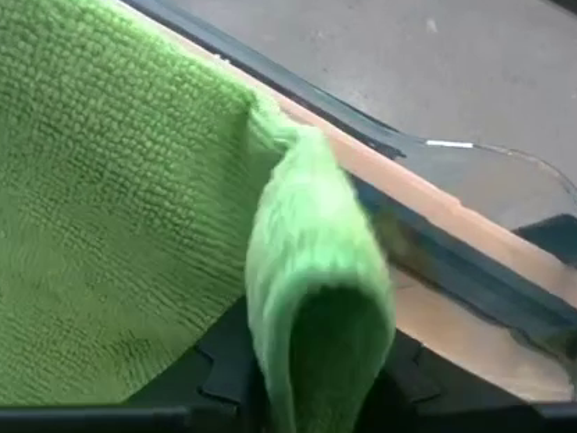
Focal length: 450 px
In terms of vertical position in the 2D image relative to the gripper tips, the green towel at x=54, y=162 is further up.
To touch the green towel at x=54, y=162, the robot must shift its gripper 0.064 m left, 0.031 m up and 0.021 m forward.
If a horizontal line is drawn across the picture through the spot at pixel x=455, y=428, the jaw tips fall above it.
